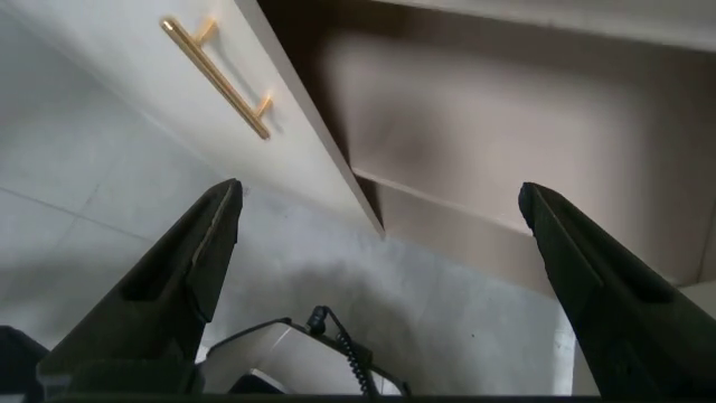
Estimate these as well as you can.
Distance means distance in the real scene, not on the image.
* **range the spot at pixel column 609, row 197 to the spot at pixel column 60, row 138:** 76.9 centimetres
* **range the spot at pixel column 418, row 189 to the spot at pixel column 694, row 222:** 30.9 centimetres
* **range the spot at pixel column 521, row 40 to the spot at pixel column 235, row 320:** 86.4 centimetres
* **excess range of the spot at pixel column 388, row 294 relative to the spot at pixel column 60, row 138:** 30.4 centimetres
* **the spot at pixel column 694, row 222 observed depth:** 40.5 centimetres
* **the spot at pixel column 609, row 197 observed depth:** 43.6 centimetres
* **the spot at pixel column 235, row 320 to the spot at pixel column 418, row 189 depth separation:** 42.4 centimetres
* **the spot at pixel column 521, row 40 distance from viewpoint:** 53.6 centimetres
